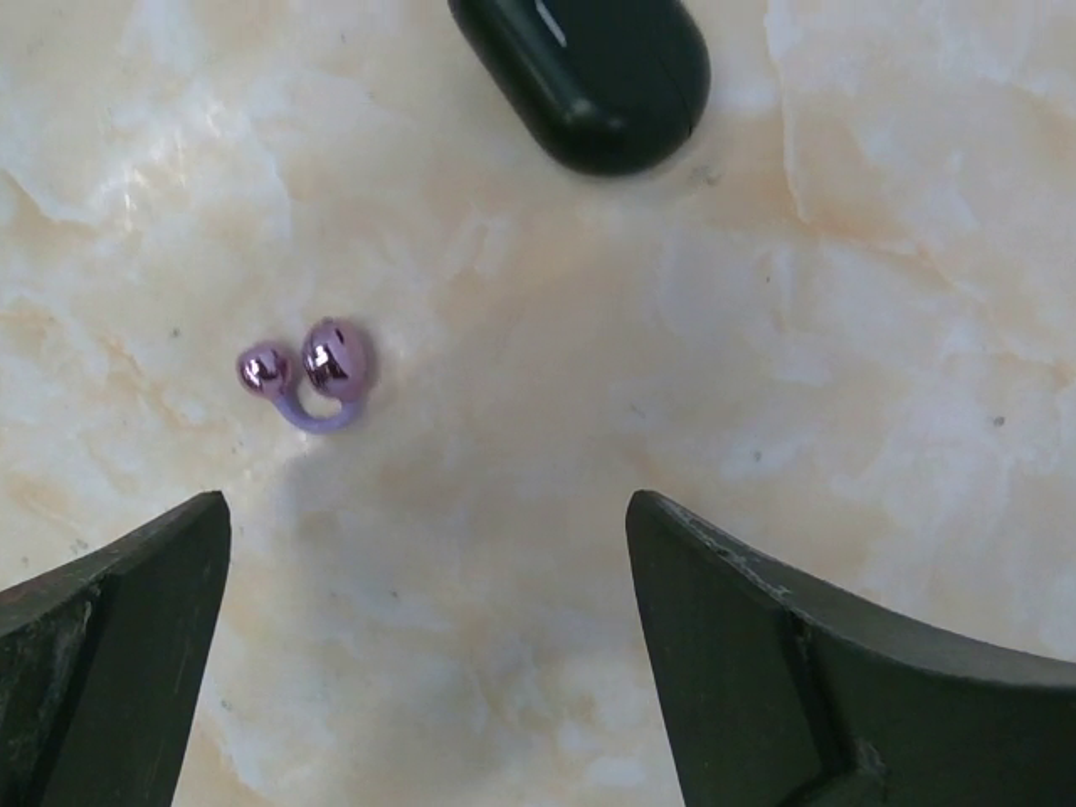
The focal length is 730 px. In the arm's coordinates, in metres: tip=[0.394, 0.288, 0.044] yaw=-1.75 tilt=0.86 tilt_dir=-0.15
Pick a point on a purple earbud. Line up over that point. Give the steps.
Purple earbud: pixel (335, 343)
Spot straight below the gripper: (434, 494)
Offset right in the image: about -0.022 m
Offset up in the image: about 0.035 m
Image right, in the arm's axes = (cos(yaw), sin(yaw)) = (cos(-1.75), sin(-1.75)) = (-0.178, -0.984)
Image up, in the arm's axes = (-sin(yaw), cos(yaw)) = (0.984, -0.178)
Move = offset right * image right + offset up * image up = -0.022 * (-0.178, -0.984) + 0.035 * (0.984, -0.178) = (0.038, 0.015) m
Target = tip + move = (0.394, 0.288) + (0.038, 0.015) = (0.432, 0.303) m
Length of the move = sqrt(0.038^2 + 0.015^2) = 0.041 m
Lined up before moving (within 0.02 m)? 0.041 >= 0.02, so no
